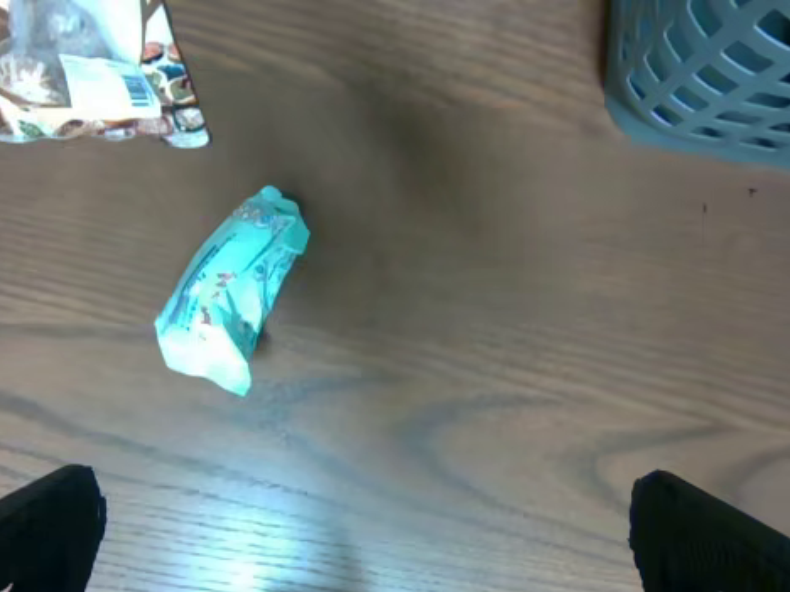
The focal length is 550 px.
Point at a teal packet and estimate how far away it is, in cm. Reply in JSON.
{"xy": [210, 322], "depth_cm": 28.3}
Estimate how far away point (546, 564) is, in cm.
33.1
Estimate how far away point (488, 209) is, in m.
0.361
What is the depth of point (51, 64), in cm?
30.7
